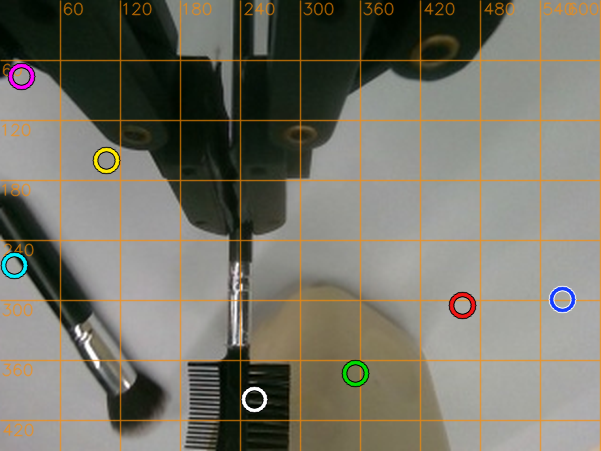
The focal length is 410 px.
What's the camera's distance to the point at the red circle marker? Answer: 8.1 in.
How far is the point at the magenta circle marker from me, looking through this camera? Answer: 6.8 in.
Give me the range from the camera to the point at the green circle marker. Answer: 6.1 in.
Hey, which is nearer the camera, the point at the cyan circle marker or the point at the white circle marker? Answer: The point at the white circle marker.
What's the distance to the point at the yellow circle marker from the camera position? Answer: 7.4 in.
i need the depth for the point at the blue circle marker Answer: 7.9 in.
